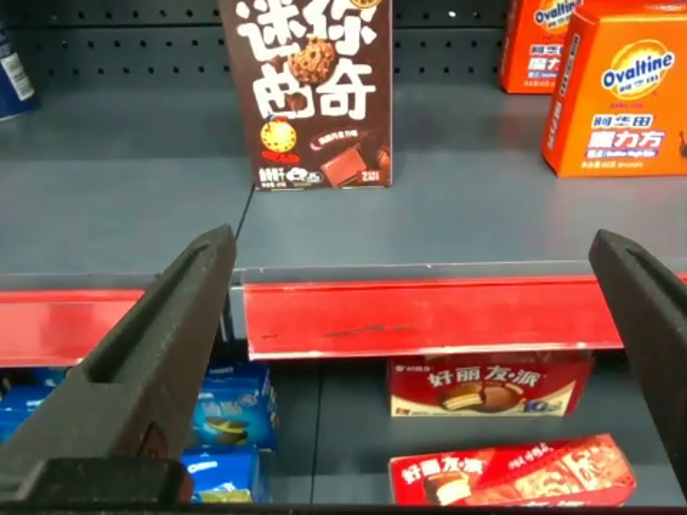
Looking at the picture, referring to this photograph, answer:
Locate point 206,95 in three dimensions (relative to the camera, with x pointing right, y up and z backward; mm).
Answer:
(-130, 156, -463)

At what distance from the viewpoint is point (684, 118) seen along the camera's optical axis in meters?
0.281

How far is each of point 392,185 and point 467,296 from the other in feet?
0.338

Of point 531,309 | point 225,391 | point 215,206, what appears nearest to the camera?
point 531,309

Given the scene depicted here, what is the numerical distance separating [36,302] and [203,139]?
0.601 ft

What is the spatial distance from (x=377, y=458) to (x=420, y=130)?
42.4 centimetres

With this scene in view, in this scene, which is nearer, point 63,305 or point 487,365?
point 63,305

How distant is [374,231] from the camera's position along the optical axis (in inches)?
10.73

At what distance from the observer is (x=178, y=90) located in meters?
0.476

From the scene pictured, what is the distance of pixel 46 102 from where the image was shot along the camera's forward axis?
466 millimetres

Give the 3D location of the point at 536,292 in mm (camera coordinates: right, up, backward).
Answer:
(102, -19, -241)

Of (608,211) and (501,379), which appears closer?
(608,211)

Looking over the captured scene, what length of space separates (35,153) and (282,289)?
0.258 meters

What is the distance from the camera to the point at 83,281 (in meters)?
0.259

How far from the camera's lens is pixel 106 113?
0.436 meters

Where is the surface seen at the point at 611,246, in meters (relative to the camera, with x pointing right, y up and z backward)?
(0.065, 0.003, -0.109)

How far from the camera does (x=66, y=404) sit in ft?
0.243

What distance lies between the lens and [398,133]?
38.3 centimetres

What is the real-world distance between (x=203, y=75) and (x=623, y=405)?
0.665 meters

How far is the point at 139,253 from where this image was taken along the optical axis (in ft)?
0.880

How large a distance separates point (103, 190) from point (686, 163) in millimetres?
392

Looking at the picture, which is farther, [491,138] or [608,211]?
[491,138]

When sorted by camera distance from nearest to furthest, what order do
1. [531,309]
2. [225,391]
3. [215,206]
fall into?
[531,309] → [215,206] → [225,391]
